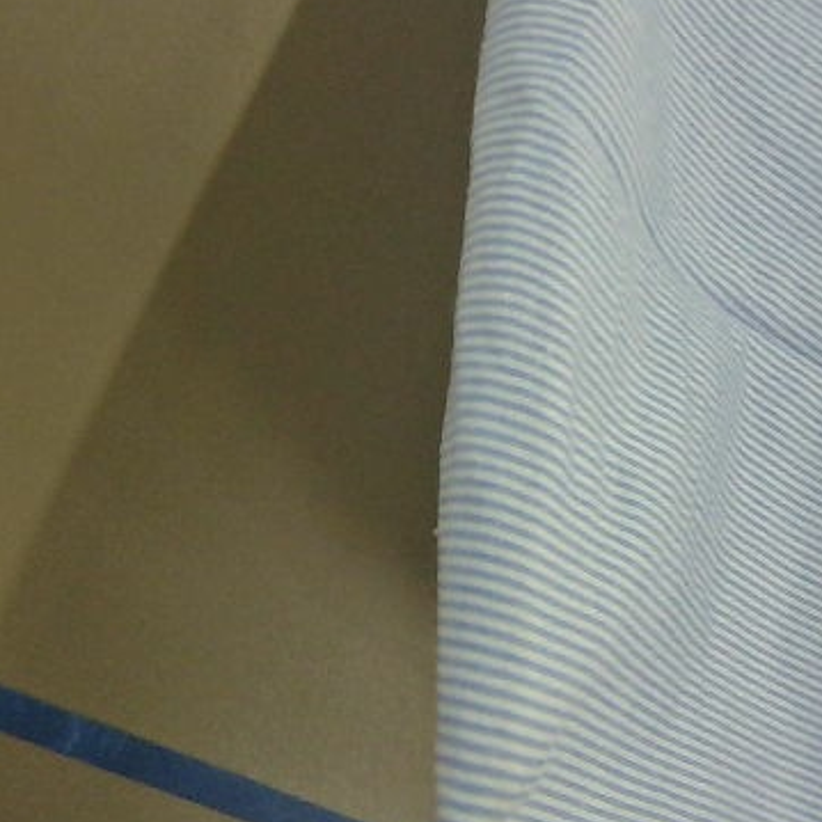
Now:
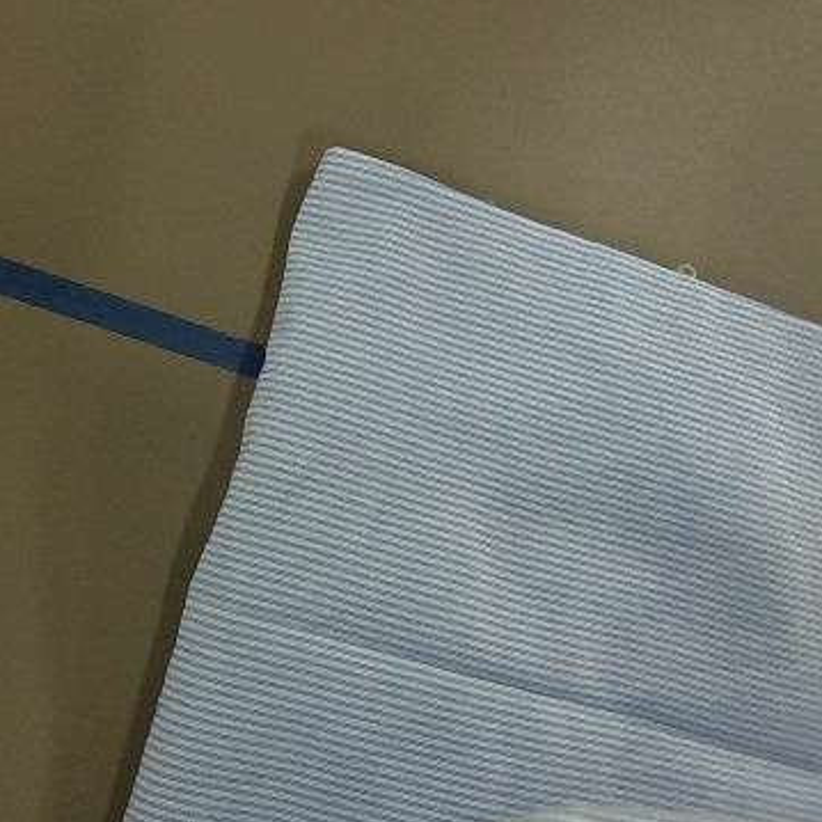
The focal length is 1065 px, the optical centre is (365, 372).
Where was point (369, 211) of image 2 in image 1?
out of view
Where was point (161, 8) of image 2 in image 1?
out of view
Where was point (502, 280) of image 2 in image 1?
out of view
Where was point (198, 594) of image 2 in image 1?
out of view
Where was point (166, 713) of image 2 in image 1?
out of view
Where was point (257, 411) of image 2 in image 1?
out of view
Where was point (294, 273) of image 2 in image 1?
out of view
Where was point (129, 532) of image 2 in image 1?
out of view
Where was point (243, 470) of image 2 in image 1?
out of view
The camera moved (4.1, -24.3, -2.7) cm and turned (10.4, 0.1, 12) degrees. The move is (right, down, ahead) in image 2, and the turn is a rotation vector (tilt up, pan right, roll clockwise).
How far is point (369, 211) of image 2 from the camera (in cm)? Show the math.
Match in image 1: out of view, so can't triangulate
Depth by eye ≈ 31.9 cm
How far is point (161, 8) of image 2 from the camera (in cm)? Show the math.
Match in image 1: out of view, so can't triangulate
Depth by eye ≈ 31.4 cm
